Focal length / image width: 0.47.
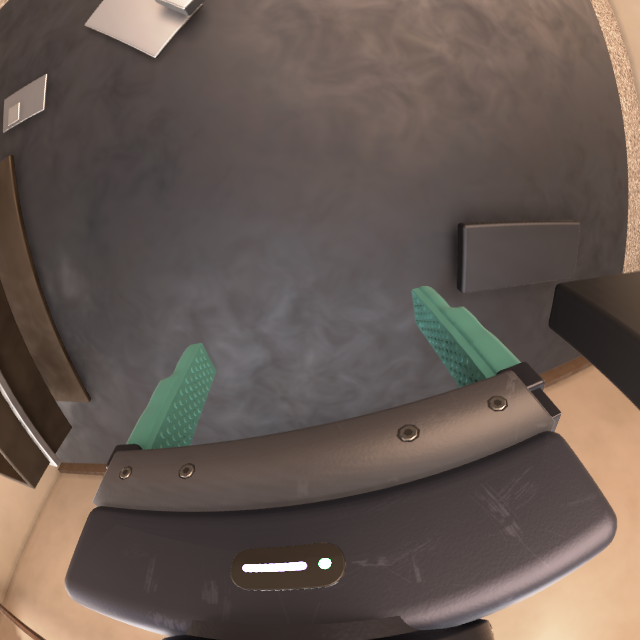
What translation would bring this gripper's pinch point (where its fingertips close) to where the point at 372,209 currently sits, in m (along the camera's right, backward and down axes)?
(0.067, -0.176, -0.134)

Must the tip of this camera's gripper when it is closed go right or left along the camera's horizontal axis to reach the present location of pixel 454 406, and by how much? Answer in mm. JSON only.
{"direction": "right", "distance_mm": 35}

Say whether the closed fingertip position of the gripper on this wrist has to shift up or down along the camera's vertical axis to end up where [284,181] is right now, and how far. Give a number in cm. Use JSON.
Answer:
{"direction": "up", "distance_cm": 16.0}

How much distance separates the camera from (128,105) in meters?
0.244

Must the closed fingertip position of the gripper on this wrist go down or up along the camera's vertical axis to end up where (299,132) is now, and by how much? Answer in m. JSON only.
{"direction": "up", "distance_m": 0.211}

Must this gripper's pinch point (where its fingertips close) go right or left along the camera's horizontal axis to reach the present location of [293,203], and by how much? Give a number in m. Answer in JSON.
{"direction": "left", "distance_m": 0.024}

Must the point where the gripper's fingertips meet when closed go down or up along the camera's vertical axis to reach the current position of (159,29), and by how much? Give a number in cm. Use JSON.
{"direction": "up", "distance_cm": 34.8}

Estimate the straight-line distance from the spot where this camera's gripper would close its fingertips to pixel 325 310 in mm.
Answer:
232

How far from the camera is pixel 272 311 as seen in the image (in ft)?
1.247

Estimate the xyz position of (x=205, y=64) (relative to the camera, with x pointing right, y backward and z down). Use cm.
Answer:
(-12.9, -23.5, -28.7)

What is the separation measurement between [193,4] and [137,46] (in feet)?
0.282

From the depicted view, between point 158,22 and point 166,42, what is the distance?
1.49 inches

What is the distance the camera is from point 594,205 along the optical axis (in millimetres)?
323

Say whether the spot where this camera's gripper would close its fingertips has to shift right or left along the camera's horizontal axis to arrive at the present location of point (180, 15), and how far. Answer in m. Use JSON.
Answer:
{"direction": "left", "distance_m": 0.156}

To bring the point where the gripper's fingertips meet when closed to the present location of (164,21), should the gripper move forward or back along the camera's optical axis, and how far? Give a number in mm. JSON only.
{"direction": "forward", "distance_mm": 41}

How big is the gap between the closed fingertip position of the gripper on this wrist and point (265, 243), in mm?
218

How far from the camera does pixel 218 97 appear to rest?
0.257 meters

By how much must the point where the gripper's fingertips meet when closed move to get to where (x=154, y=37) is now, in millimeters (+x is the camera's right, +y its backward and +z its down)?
(-188, -50, -338)

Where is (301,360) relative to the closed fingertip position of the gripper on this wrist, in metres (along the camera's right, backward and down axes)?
(-0.020, -0.264, 0.050)

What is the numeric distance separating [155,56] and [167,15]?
0.060m
